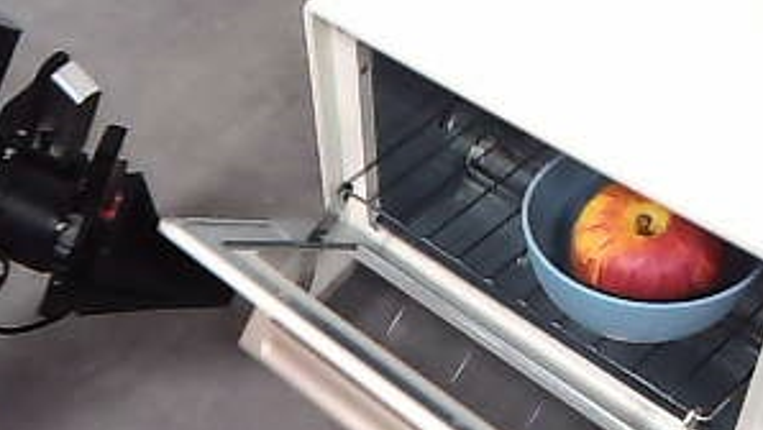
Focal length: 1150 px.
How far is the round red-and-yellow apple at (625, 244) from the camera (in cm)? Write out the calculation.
True size ≈ 7.6 cm
Edges: (576, 220), (714, 289)
Apparent size = √((714 − 576)² + (289 − 220)²) = 154 px
Depth = focal length × true size ÷ apparent size = 1150 × 7.6 ÷ 154 = 56.8 cm
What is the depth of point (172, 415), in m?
0.695
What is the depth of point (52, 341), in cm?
73.7
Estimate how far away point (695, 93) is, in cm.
53.8
